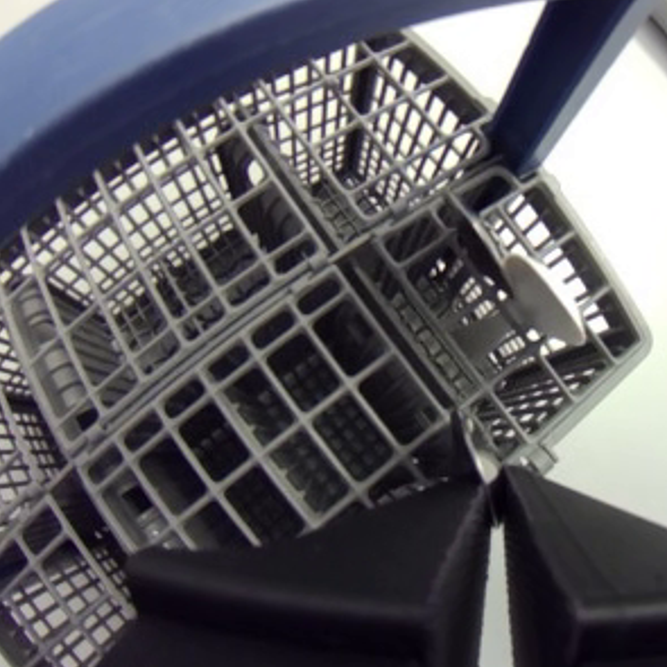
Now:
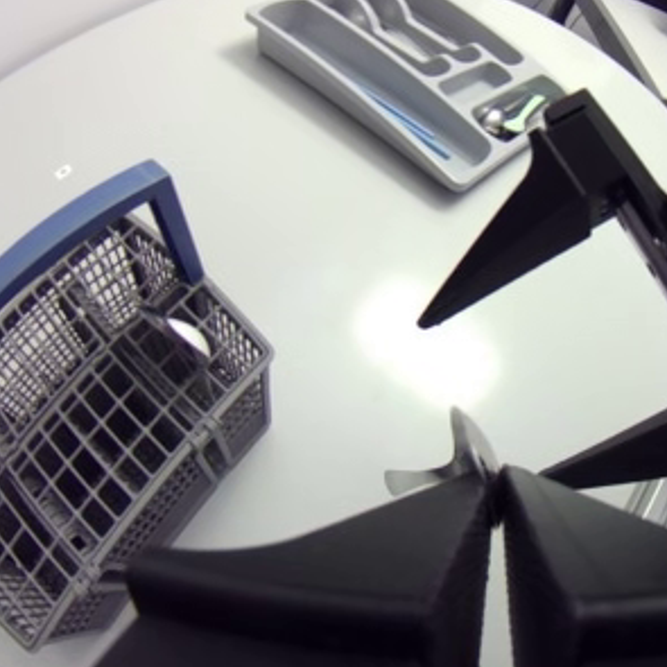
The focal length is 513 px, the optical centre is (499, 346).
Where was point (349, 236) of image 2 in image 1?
[634, 148]
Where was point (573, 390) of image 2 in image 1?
out of view
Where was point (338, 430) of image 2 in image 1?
[594, 413]
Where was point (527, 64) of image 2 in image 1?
out of view
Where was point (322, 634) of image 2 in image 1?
on the gripper
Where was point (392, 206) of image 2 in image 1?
out of view
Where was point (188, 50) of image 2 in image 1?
out of view
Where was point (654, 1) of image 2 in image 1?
out of view
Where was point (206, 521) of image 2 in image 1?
hidden
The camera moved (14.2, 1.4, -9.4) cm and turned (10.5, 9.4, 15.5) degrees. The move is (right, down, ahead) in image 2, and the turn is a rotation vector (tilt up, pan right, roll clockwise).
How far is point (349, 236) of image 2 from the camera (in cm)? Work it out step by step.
Match in image 1: (634, 148)
Lens distortion: too large to triangulate
Depth by eye ~ 44.3 cm
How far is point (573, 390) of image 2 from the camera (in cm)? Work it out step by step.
Match in image 1: out of view, so can't triangulate
Depth by eye ~ 46.1 cm
